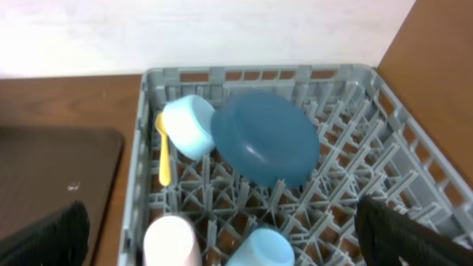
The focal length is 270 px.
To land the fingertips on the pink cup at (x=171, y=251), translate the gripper 5.0 cm left, 17.8 cm down and 13.8 cm forward.
